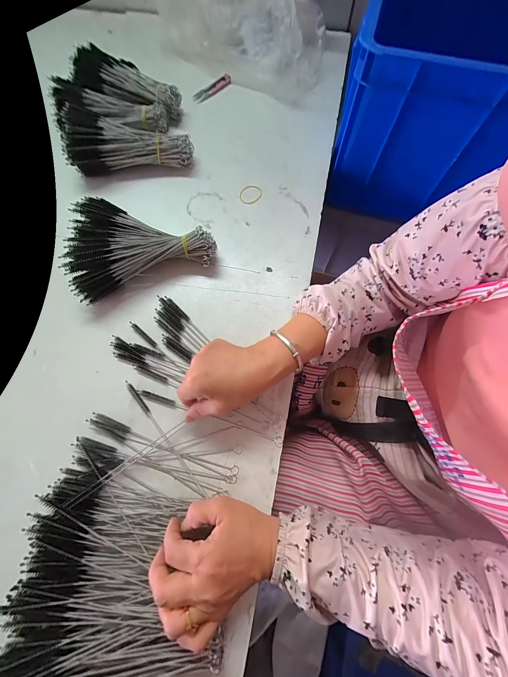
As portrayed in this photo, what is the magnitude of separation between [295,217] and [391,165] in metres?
0.201

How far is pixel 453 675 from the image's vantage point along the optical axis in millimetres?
193

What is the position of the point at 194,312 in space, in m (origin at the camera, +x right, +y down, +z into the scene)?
(-0.087, -0.038, 0.377)

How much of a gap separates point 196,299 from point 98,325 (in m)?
0.143

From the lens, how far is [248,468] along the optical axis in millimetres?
312

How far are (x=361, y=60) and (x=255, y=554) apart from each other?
2.140 ft

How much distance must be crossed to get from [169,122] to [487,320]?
622mm

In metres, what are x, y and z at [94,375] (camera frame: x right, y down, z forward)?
(-0.215, 0.049, 0.347)

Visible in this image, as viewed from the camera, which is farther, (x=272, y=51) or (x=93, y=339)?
(x=272, y=51)

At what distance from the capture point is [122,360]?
1.153 ft

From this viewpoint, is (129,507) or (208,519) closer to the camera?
(208,519)

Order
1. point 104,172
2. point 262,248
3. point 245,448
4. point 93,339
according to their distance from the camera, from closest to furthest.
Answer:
point 245,448
point 93,339
point 262,248
point 104,172

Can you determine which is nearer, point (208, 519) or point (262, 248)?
point (208, 519)

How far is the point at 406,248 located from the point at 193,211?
340 millimetres

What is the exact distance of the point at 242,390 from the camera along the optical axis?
27.4 centimetres

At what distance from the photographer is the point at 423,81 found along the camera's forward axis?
334 mm

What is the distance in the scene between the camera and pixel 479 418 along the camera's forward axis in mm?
213

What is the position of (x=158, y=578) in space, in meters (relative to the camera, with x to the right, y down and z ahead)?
(-0.086, 0.215, 0.231)

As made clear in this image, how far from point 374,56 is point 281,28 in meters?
0.295

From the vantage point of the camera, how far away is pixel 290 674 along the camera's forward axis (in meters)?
0.407

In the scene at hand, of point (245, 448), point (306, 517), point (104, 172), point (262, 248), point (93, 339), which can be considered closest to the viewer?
point (306, 517)

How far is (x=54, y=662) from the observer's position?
0.223 meters

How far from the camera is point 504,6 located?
58.6cm
